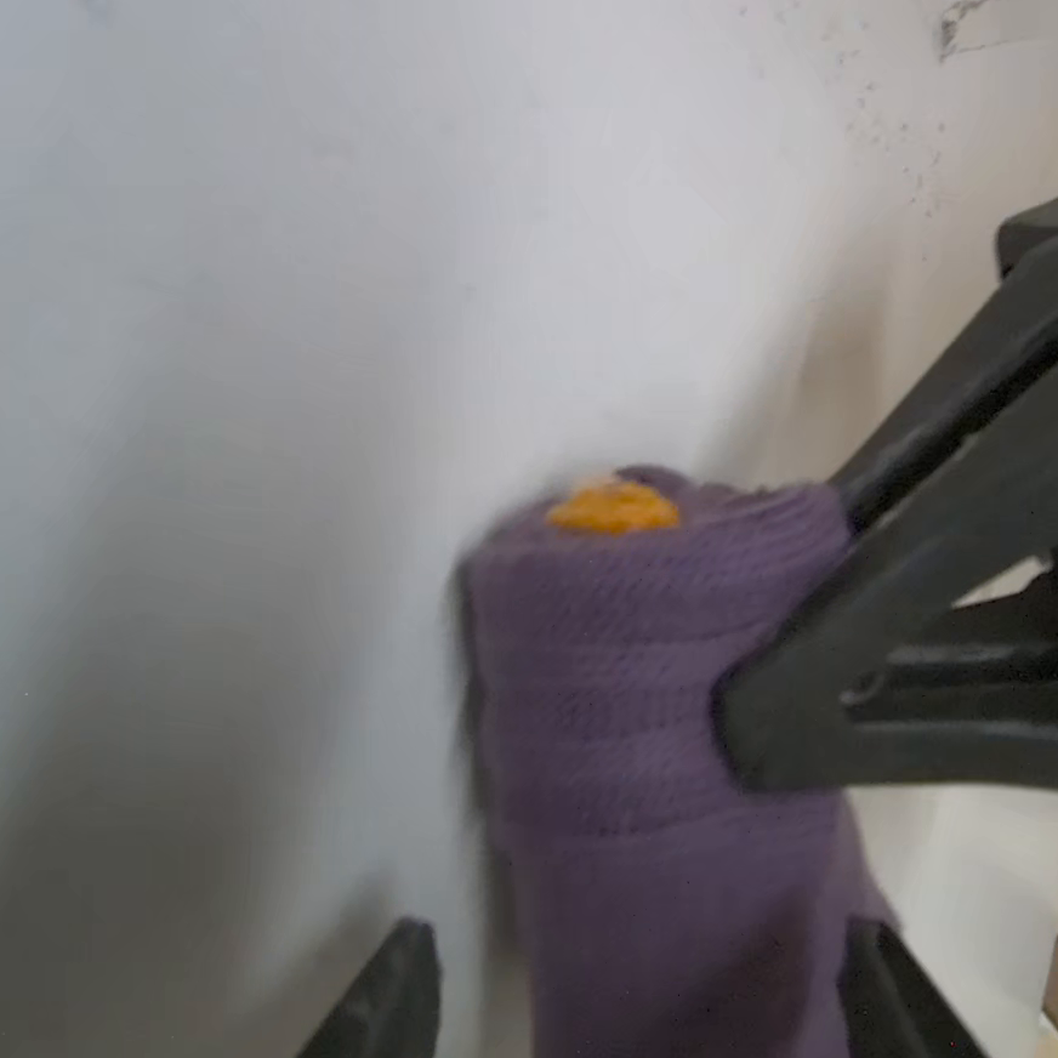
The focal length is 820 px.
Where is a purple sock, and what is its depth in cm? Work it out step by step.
Position in the image: (688, 886)
Edges: (494, 832), (842, 797)
Size in the image = sqrt((842 - 494)^2 + (832 - 797)^2) = 350 px
True size ≈ 4.8 cm
Depth = focal length * true size / size in the image = 820 * 4.8 / 350 = 11.2 cm
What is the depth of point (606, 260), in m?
0.127
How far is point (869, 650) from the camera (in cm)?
10.0
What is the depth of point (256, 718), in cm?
9.9
